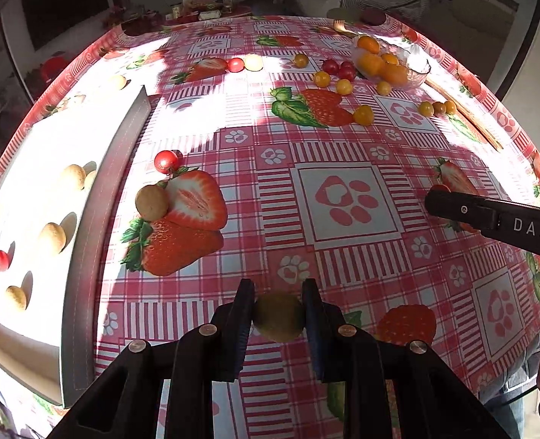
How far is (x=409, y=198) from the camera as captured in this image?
0.553ft

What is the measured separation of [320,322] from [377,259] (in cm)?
8.4

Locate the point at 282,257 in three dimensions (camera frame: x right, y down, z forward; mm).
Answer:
(8, 24, 143)

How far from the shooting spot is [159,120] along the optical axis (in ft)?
0.70

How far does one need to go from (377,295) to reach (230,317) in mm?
96

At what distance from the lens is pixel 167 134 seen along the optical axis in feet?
0.66

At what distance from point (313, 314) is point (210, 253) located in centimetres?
8.2

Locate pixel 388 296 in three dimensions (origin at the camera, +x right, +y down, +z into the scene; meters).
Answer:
(0.075, 0.049, 0.130)

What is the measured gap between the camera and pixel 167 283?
5.24 inches

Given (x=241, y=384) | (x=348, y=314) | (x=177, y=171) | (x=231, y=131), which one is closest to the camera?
(x=241, y=384)

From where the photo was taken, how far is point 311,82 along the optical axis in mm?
254

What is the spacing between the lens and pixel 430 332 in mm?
115

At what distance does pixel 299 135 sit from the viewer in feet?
0.65

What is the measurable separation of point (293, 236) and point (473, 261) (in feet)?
0.51

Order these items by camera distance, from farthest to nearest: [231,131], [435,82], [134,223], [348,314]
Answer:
[435,82] > [231,131] > [134,223] > [348,314]

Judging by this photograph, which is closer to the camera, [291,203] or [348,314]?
[348,314]

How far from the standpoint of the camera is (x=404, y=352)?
6.1 cm

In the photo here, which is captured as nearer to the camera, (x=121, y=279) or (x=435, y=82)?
(x=121, y=279)

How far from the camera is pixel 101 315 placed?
11.8 centimetres

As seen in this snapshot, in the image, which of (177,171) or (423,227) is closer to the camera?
(423,227)

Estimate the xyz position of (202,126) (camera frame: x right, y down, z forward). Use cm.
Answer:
(-6.5, -8.8, 20.5)

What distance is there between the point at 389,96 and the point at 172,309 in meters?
0.33

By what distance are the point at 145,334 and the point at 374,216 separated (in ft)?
0.57
